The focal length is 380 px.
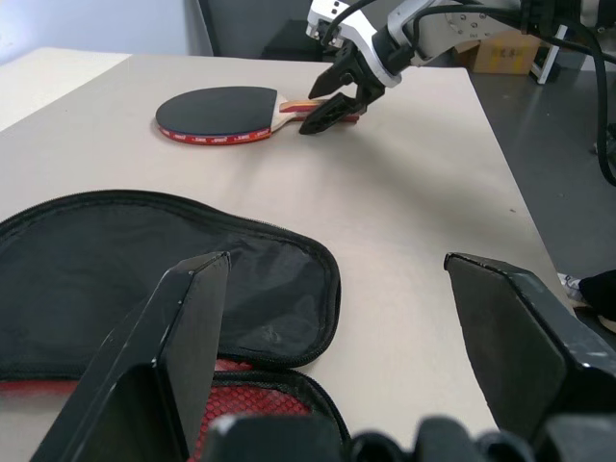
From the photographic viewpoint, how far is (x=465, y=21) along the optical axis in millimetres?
319

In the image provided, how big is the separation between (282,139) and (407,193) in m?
0.169

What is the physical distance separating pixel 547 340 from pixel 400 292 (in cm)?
21.0

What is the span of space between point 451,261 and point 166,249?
242 mm

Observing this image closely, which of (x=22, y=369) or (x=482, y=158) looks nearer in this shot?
(x=22, y=369)

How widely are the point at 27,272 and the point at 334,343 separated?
8.94 inches

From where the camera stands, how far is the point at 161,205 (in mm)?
332

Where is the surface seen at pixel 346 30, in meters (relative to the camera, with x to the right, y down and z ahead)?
(0.039, -0.199, 0.368)

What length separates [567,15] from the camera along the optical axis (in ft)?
0.870

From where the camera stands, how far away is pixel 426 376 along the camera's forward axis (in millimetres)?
221

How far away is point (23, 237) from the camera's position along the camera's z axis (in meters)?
0.299

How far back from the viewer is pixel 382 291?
27.0 cm

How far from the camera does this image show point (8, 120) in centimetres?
48.6

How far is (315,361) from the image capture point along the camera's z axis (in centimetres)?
22.8

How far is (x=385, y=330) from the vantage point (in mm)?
245

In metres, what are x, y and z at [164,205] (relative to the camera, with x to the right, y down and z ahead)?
(-0.126, -0.025, 0.332)

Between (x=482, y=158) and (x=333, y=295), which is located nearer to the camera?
(x=333, y=295)

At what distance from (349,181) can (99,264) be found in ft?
0.762

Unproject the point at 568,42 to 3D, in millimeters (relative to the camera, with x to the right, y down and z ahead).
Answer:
(197, -144, 282)

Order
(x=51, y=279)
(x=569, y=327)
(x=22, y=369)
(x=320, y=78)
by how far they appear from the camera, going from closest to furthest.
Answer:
(x=569, y=327)
(x=22, y=369)
(x=51, y=279)
(x=320, y=78)

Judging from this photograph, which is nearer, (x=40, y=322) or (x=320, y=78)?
(x=40, y=322)

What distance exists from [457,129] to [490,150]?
0.056 meters

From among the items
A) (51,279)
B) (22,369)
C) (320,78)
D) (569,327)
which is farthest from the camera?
(320,78)
